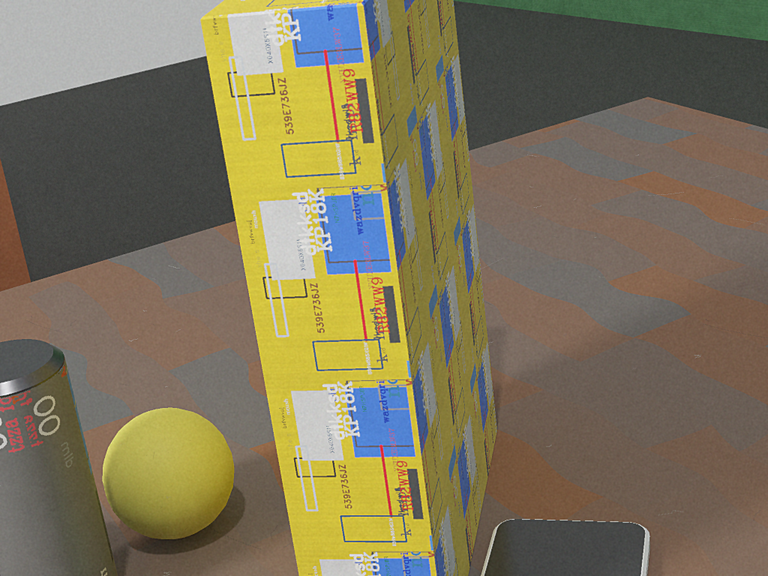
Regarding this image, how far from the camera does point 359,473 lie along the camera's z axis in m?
0.535

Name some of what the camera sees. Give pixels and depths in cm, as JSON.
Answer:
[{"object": "ball", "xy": [168, 473], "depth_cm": 65.3}]

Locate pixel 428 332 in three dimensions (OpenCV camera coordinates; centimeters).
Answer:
(1.8, 1.8, 55.3)

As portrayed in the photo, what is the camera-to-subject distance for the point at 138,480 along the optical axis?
2.146 ft

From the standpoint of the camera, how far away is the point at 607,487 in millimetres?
685

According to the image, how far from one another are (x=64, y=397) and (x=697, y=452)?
0.329 metres

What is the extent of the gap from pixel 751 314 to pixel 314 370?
417mm

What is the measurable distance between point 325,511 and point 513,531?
134 mm

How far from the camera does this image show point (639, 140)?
3.896 ft

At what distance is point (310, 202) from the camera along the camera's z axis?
19.30 inches

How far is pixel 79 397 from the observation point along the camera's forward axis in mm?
854

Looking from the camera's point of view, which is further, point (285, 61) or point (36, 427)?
point (36, 427)

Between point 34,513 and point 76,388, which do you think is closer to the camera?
point 34,513

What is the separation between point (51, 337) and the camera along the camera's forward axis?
0.947 m

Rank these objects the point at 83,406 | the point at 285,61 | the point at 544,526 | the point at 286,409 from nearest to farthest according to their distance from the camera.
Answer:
1. the point at 285,61
2. the point at 286,409
3. the point at 544,526
4. the point at 83,406

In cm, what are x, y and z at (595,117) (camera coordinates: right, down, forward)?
(20.0, -16.1, 126.6)

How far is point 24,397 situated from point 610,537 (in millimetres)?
276

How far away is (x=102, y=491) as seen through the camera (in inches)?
29.26
